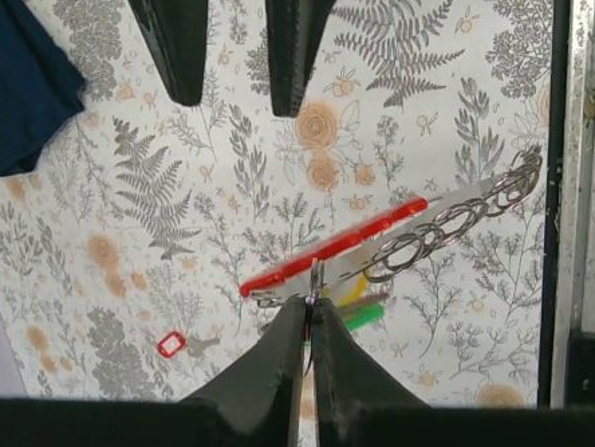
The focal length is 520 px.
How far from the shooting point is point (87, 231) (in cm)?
60.6

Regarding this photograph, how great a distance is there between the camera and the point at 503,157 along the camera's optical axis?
383mm

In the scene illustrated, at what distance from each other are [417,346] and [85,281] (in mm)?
407

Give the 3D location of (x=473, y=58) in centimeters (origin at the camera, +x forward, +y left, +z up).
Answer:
(37.1, -12.6, 11.8)

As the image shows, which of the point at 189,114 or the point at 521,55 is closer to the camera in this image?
the point at 521,55

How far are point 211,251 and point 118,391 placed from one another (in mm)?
283

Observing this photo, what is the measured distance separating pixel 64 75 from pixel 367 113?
0.313 metres

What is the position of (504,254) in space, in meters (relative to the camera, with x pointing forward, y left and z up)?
(0.406, -0.164, -0.024)

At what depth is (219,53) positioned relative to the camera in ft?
1.501

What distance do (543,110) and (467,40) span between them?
0.239 ft

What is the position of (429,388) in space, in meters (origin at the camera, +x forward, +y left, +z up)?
(0.475, -0.122, -0.153)

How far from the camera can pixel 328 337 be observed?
0.107 m

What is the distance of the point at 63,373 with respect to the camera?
726mm

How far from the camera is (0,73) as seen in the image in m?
0.548

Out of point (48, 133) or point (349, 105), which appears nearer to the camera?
point (349, 105)

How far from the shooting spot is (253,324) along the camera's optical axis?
54.3 cm

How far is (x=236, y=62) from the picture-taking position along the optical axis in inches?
17.87

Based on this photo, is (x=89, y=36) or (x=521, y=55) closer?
(x=521, y=55)

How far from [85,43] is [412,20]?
324mm

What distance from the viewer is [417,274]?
1.455ft

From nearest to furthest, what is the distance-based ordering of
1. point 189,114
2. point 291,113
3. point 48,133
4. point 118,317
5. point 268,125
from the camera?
1. point 291,113
2. point 268,125
3. point 189,114
4. point 48,133
5. point 118,317

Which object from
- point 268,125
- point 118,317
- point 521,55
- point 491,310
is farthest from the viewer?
point 118,317

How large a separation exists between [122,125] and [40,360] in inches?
15.91
